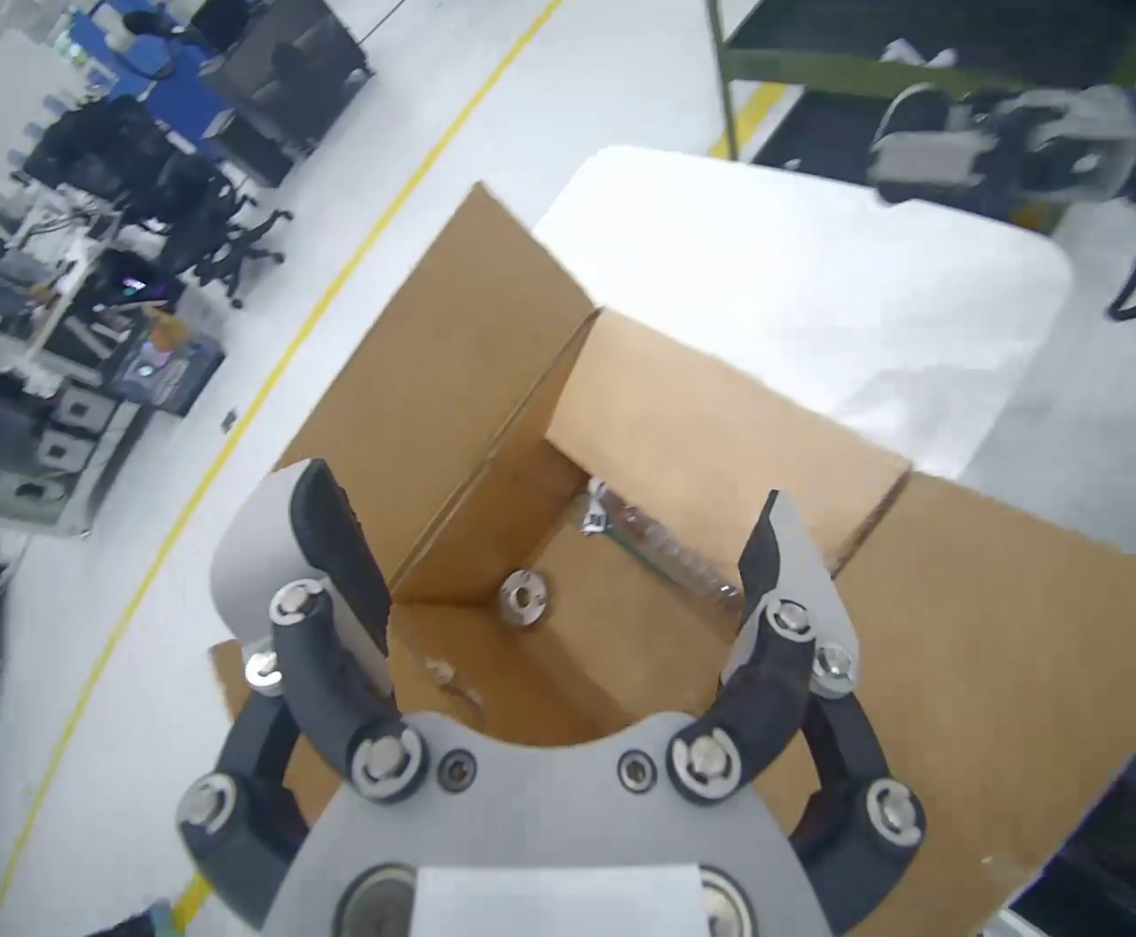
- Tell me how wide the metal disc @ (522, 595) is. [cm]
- Roughly 5.6 centimeters
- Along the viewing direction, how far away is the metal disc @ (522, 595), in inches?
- Roughly 18.4 inches
